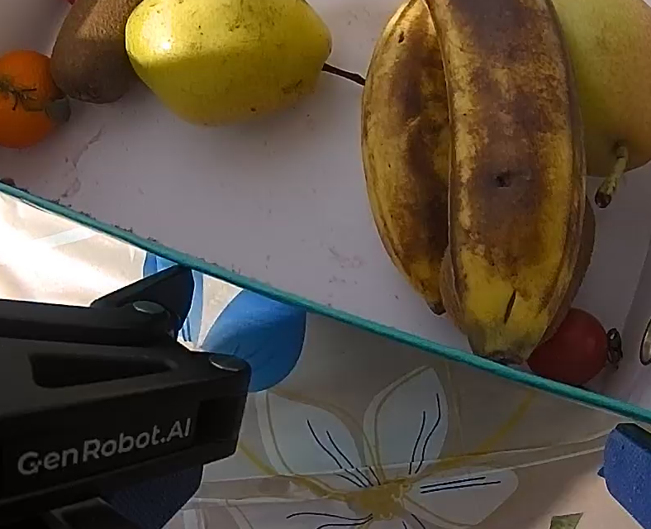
(1) From where this photo was taken, how far away is the orange tomato seen at (15,99)?
A. 38.0 centimetres
B. 22.3 centimetres
Solution: B. 22.3 centimetres
(2) What's the range from the camera to the kiwi seen at (105,25)?
A. 21.6 centimetres
B. 13.4 centimetres
Solution: A. 21.6 centimetres
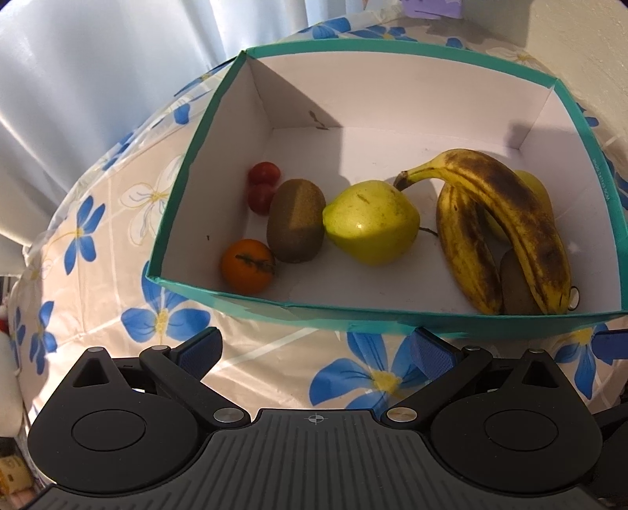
(3) From where this photo was taken, how far away is the point at (469,309)?
A. 11.5 centimetres
B. 20.7 centimetres
C. 6.4 centimetres
D. 37.2 centimetres
Solution: B. 20.7 centimetres
(4) What's the range from the camera to the fuzzy kiwi seen at (295,220)?
A. 21.2 centimetres
B. 13.9 centimetres
Solution: A. 21.2 centimetres
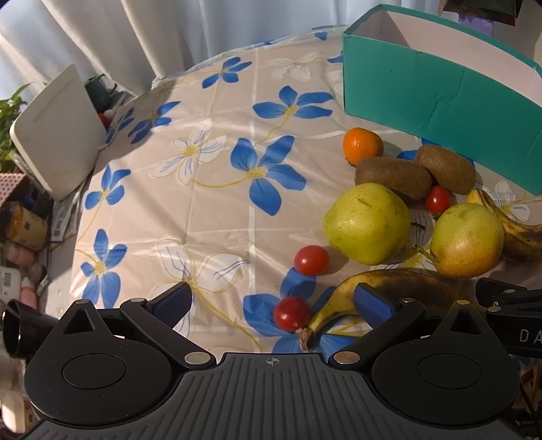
(5) From where this photo was taken, how far away is the point at (73,153)?
A. 33.3 centimetres
B. 108.3 centimetres
C. 195.2 centimetres
D. 60.1 centimetres
Solution: A. 33.3 centimetres
(6) What's the range from the camera to the point at (232,423)?
A. 3.9 centimetres
B. 5.5 centimetres
C. 7.8 centimetres
Solution: A. 3.9 centimetres
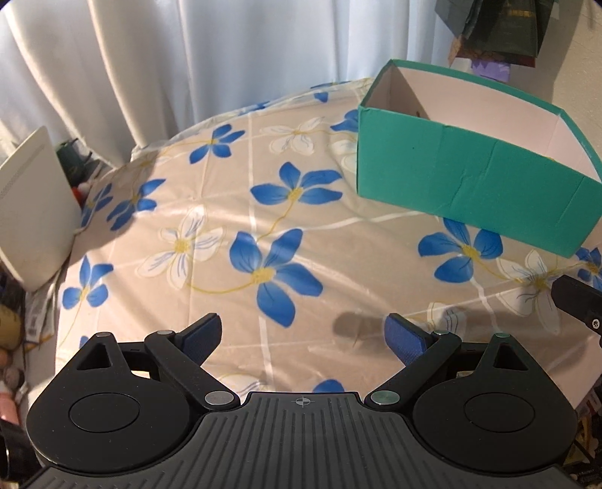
(7) From where this photo was taken, how far away is the round table seen at (339,233)?
A. 27.9 centimetres
B. 14.9 centimetres
Solution: A. 27.9 centimetres
(8) What's the range from the camera to the point at (323,56)?
A. 29.4 centimetres
B. 84.5 centimetres
C. 49.8 centimetres
Solution: C. 49.8 centimetres
